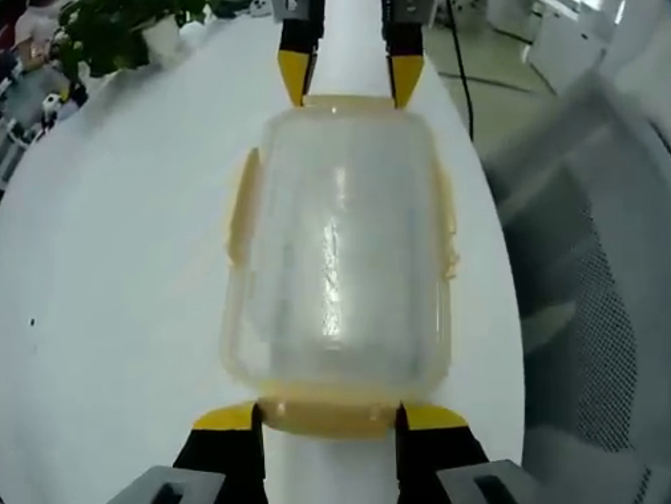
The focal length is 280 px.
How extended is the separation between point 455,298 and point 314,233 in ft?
0.402

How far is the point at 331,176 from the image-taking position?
207 mm

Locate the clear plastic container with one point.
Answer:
(334, 258)

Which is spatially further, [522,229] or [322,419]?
[522,229]

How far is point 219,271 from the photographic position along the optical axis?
0.230m

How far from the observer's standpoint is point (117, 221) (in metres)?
0.265

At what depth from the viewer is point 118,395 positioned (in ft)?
0.605

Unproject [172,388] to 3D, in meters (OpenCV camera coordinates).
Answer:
(-0.139, 0.114, 0.190)

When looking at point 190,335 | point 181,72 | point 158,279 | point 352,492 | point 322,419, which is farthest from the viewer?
point 181,72

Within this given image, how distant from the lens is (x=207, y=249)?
24.0 centimetres

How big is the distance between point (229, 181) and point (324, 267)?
0.152 metres

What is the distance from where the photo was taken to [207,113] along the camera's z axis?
326 millimetres

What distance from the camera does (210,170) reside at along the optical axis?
279mm

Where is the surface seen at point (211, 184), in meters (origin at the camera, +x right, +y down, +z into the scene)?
(-0.128, -0.073, 0.271)

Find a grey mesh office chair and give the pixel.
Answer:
(602,297)

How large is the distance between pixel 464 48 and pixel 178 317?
265.9 centimetres

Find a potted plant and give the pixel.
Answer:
(129, 19)

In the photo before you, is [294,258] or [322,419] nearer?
[322,419]

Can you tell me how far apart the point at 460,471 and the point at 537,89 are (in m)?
2.574

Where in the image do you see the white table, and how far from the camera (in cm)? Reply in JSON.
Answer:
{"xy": [109, 245], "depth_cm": 25.2}

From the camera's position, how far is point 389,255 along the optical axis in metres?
0.195
